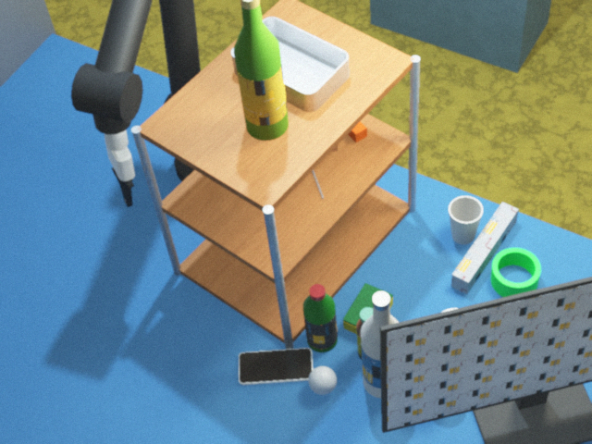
Range to the box at (484,248)?
2.18 metres

i need the depth for the cube at (358,132)
2.10 metres

i need the depth for the ball at (322,380)
2.02 metres

